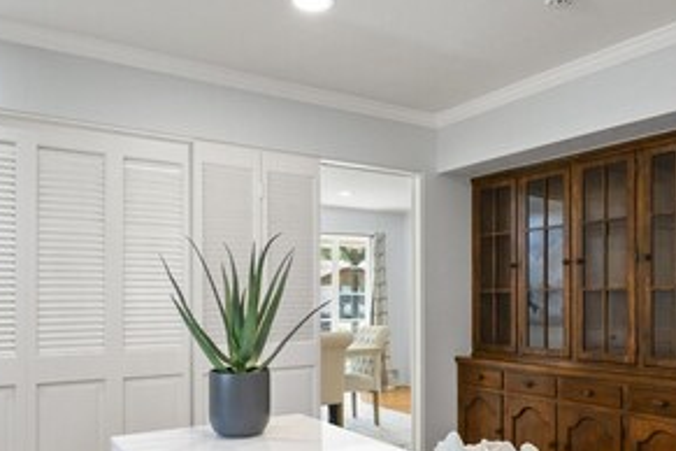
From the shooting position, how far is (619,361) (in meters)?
3.24

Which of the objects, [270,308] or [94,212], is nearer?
[270,308]

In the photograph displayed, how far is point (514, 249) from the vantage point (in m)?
4.00

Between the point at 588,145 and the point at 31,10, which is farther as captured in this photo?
the point at 588,145

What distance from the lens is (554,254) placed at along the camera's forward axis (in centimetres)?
375

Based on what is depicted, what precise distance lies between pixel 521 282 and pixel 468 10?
5.99ft

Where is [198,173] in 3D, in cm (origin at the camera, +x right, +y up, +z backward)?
(-68, 24, -331)

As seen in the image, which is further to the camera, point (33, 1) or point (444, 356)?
point (444, 356)

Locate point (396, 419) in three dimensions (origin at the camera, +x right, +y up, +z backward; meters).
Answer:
(0.59, -1.93, -6.25)

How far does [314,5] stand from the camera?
267cm

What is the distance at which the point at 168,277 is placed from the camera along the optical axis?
3.19 metres

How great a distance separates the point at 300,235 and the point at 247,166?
1.53 ft

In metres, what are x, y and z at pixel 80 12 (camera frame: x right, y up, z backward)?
(-1.02, 0.83, -2.79)

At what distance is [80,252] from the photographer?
3026mm

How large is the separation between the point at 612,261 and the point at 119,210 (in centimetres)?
248

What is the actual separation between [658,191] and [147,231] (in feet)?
8.19

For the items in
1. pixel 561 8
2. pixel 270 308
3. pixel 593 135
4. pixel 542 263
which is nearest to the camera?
pixel 270 308

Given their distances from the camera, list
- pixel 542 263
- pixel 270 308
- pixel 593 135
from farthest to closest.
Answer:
pixel 542 263, pixel 593 135, pixel 270 308

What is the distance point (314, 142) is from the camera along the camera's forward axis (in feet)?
12.1

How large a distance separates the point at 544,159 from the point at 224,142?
178 cm

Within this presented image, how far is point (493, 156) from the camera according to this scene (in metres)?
3.75

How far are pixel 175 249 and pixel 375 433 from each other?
309cm

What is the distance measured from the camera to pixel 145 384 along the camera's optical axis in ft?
10.2
